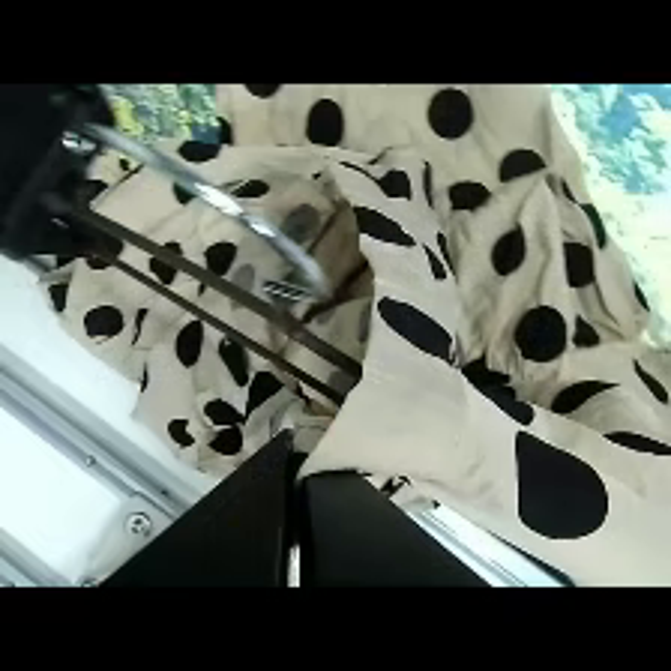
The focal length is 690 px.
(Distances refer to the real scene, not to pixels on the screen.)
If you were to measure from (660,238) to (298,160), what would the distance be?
0.671 ft

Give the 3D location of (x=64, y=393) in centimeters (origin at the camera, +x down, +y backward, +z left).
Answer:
(1.6, -50.9, 16.8)

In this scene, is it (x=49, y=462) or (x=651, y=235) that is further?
(x=49, y=462)

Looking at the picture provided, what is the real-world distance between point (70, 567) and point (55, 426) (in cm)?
11.7

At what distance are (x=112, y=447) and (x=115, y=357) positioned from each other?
0.257 ft

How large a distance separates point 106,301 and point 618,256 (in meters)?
0.31

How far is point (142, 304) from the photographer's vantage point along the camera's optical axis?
1.472 feet

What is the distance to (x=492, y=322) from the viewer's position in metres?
0.38

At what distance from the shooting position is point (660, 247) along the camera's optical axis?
0.38m

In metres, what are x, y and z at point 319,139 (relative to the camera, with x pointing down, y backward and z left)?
(-0.140, -0.412, -0.017)

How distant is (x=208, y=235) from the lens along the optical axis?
403 mm

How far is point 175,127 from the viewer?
43.6cm

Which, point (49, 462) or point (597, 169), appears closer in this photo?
point (597, 169)

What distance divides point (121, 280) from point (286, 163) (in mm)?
136

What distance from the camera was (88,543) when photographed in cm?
53.5

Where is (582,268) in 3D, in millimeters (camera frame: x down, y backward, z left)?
(-58, -384, -163)

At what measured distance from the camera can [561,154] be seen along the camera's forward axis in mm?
371

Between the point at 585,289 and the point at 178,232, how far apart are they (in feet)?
0.78

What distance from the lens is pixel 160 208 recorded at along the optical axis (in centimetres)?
40.8

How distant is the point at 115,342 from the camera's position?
1.517 ft

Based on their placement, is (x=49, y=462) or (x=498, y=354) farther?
(x=49, y=462)
